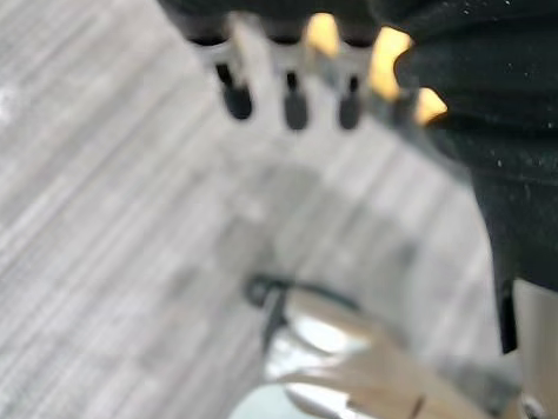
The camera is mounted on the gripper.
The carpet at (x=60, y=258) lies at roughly 54.2 centimeters from the camera.
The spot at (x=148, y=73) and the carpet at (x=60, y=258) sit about 31.7 centimeters from each other.
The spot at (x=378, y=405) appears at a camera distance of 21.9 centimeters.
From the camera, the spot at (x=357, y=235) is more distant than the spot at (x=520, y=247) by 49.8 centimeters.
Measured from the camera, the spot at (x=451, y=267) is 57.6 centimeters away.
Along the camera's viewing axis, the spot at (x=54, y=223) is 54.9 centimeters out.
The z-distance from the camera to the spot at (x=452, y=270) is 57.6 centimeters.
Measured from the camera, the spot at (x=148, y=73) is 60.2 centimeters away.
